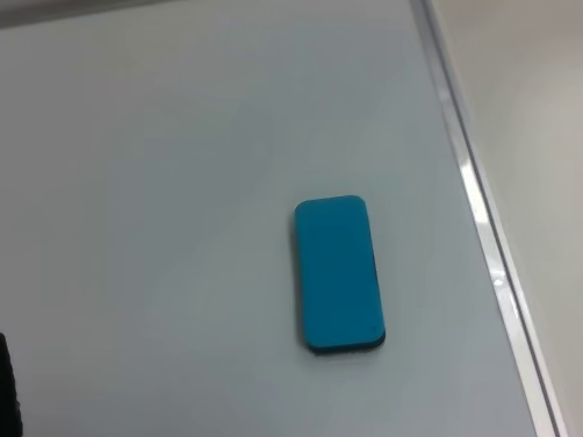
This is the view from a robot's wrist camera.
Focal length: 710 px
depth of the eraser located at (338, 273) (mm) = 471
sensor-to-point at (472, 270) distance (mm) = 487
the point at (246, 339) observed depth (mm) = 475
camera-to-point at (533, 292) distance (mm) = 473
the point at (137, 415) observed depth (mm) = 454
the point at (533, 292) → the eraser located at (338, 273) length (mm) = 130
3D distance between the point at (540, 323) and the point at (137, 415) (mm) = 265
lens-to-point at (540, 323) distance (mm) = 461
